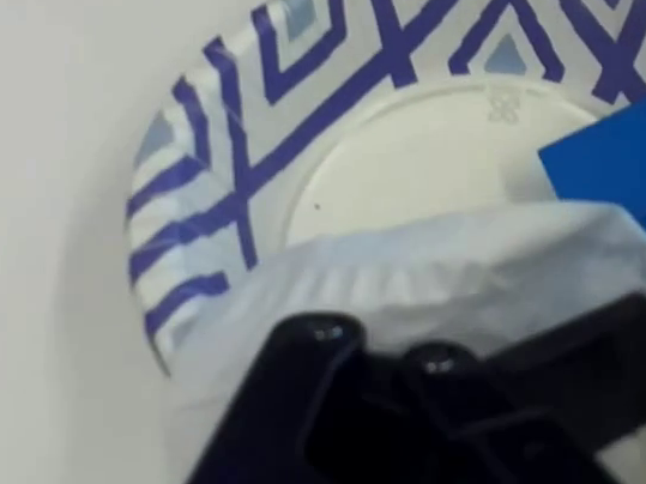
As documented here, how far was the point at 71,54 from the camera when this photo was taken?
0.26 meters

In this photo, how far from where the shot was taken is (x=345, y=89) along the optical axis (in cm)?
22.6

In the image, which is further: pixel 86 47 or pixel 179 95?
pixel 86 47

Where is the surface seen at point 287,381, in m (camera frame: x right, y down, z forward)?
(-0.004, 0.018, 0.117)

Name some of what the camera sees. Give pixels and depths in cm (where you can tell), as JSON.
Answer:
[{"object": "wipe", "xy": [481, 267]}, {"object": "patterned bowl", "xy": [239, 183], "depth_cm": 21.0}]

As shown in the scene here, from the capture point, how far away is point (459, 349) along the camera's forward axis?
0.407ft

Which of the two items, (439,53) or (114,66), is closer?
(439,53)

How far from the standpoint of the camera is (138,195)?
193 millimetres

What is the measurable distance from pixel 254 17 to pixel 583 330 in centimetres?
12.0

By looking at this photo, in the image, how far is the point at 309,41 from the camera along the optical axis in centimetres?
21.6

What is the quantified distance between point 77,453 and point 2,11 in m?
0.14

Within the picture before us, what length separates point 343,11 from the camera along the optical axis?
8.51 inches

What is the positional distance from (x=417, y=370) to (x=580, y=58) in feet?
0.43

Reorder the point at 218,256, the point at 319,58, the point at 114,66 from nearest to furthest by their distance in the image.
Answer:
the point at 218,256 → the point at 319,58 → the point at 114,66

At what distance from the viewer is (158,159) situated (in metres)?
0.20

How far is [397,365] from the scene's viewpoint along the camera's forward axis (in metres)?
0.12

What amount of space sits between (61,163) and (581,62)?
139 millimetres

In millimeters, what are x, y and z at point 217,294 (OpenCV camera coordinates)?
(-21, 10, 186)
